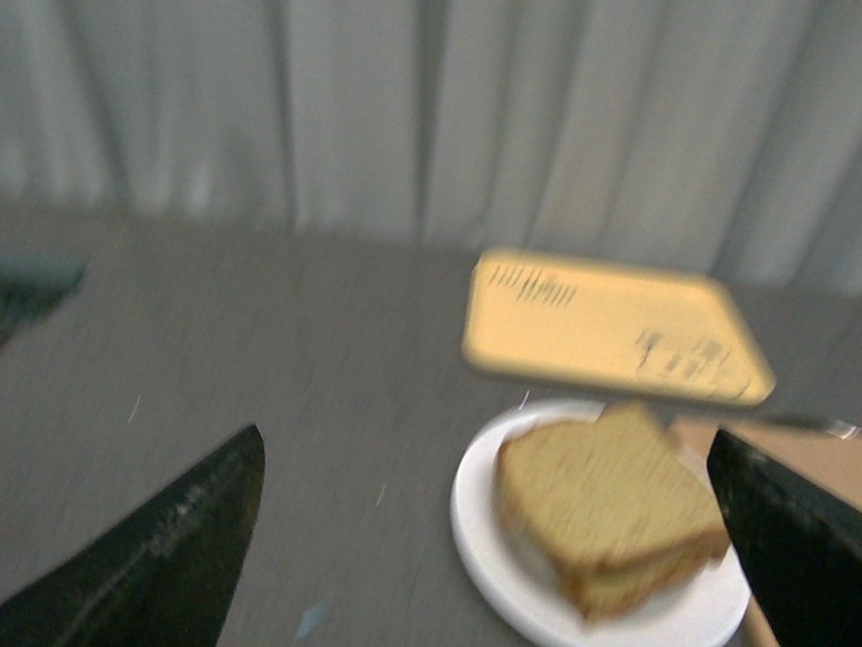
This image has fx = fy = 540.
For a straight-on approach to the plate at pixel (555, 620), what lateral and vertical repositioning does the gripper need first? 6.4 centimetres right, 24.0 centimetres down
How much reach is still needed along the approach axis to get level with the plate at pixel (555, 620)? around 11.0 centimetres
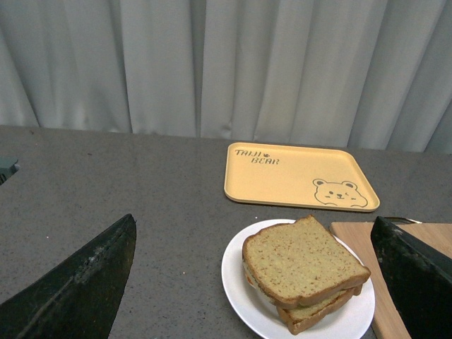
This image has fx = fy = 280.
For a straight-on approach to the plate at pixel (349, 323), what lateral and vertical repositioning does the gripper need first? 13.7 centimetres right, 25.3 centimetres down
How much reach is still needed along the approach axis to get level with the plate at pixel (349, 323)? around 12.0 centimetres
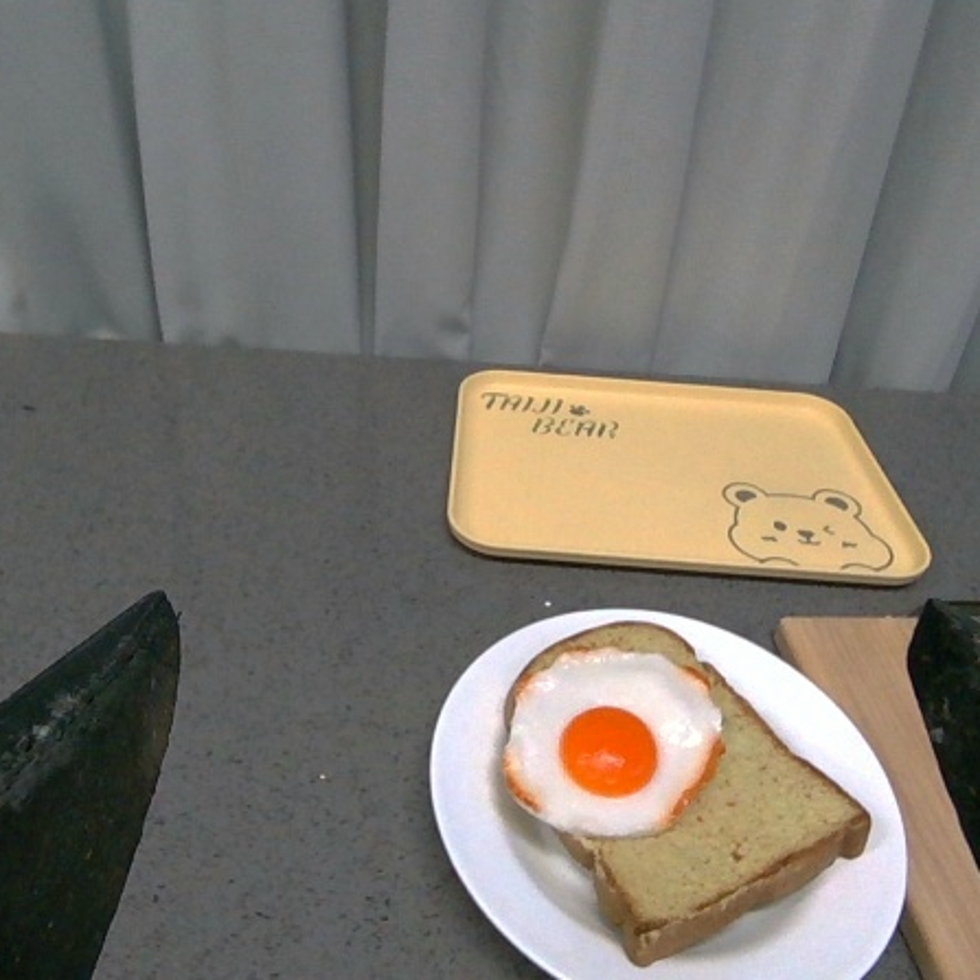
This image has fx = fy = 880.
For a straight-on approach to the plate at pixel (825, 930), what lateral and vertical repositioning does the gripper need first? 13.2 centimetres right, 25.6 centimetres down
How much reach is still needed along the approach axis to get level with the plate at pixel (825, 930)? around 12.1 centimetres
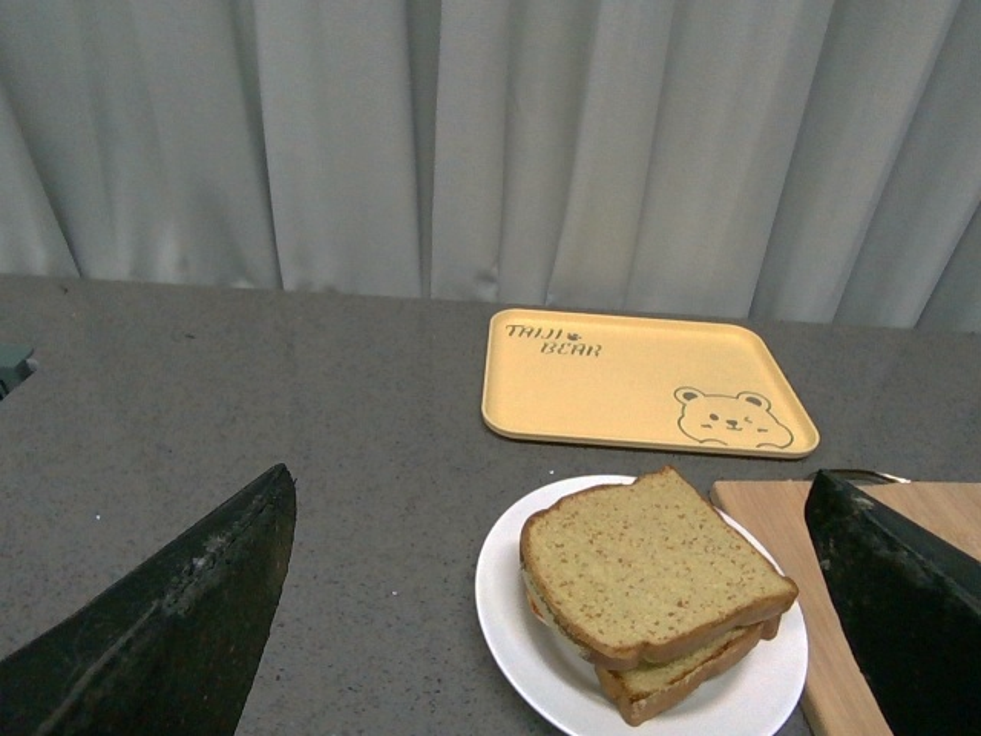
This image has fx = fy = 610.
For a straight-on approach to the plate at pixel (751, 698), what lateral and vertical repositioning does the gripper need first? 13.4 centimetres right, 25.2 centimetres down
How much reach is still needed along the approach axis to get level with the wooden board at pixel (768, 506)? around 28.0 centimetres
